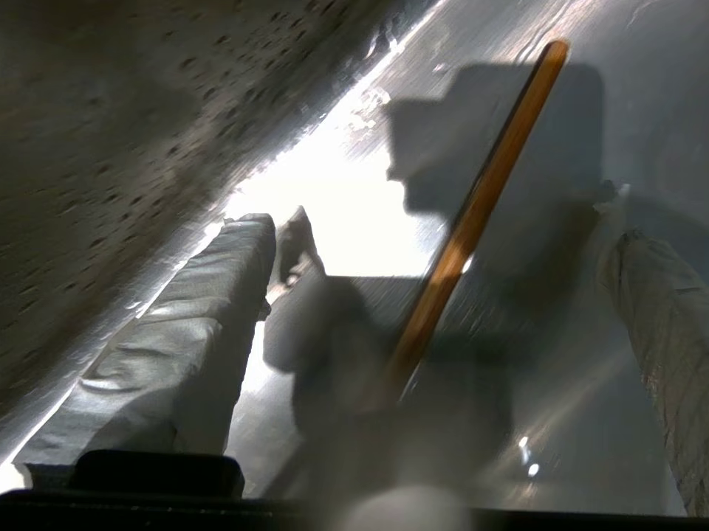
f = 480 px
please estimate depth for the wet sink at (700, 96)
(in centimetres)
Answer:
13.4 centimetres from the camera.
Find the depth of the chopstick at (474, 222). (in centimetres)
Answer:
Its depth is about 14.8 centimetres.
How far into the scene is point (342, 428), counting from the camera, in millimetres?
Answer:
Approximately 156 millimetres.
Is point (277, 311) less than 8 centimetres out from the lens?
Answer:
No.
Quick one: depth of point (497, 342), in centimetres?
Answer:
It's about 15.1 centimetres away.
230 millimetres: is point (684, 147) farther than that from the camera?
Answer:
No.
